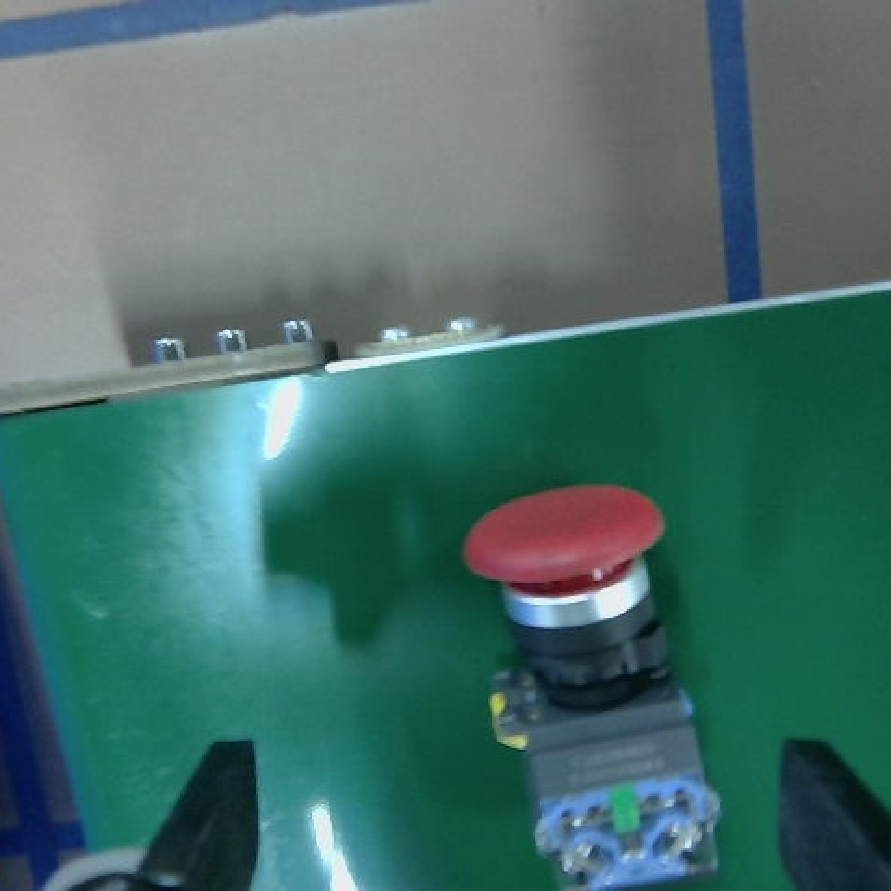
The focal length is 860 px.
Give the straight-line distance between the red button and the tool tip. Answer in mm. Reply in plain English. Around 44 mm, I'd say.
